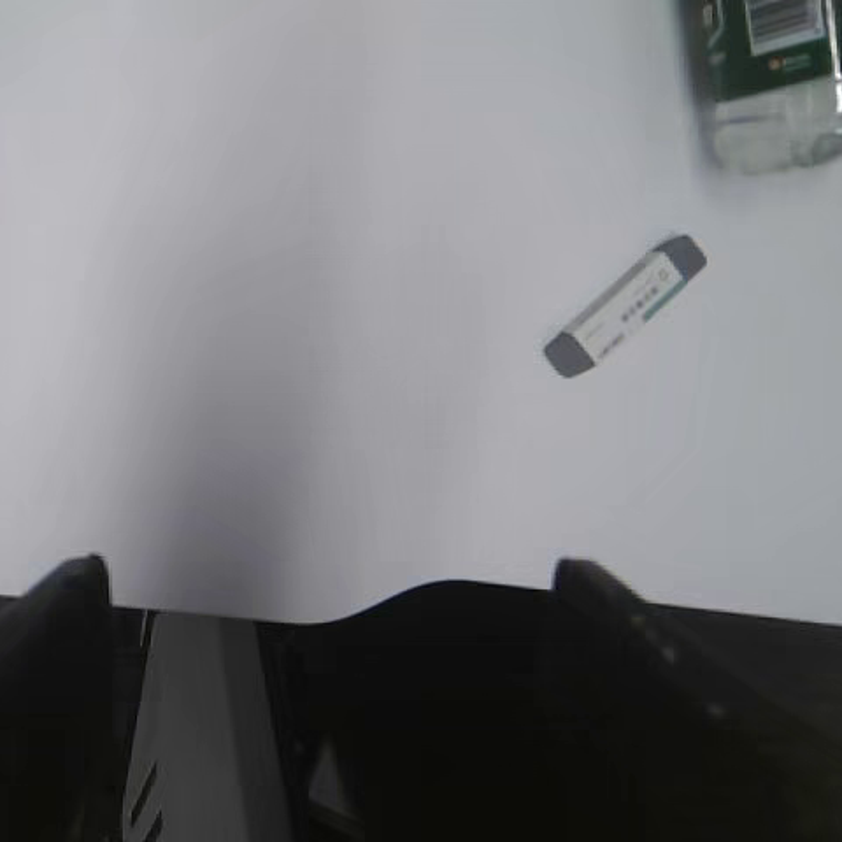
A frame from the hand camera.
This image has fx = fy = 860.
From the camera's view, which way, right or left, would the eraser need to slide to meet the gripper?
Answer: Left
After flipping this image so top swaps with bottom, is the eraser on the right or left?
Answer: Right
